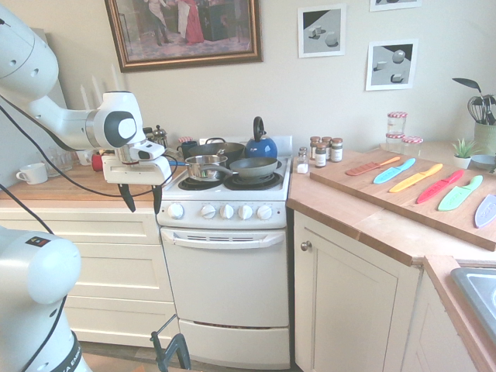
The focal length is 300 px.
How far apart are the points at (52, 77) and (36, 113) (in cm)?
15.2
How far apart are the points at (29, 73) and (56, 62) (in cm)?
5.5
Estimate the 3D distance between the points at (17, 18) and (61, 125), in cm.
27.6
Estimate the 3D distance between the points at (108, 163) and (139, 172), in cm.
9.5
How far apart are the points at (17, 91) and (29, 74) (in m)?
0.040
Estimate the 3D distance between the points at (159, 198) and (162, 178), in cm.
8.3
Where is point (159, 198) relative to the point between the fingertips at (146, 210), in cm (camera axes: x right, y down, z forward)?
5.0, -3.9, -3.3
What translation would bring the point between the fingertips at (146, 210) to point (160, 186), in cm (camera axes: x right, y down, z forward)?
5.5, -7.3, -4.5
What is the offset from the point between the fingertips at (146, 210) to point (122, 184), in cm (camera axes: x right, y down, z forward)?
-5.9, -8.0, -3.4
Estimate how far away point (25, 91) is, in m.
0.499
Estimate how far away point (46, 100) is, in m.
0.641
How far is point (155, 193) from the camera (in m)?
0.870
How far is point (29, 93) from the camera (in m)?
0.507
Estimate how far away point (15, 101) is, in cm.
54.6
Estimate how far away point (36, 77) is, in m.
0.491
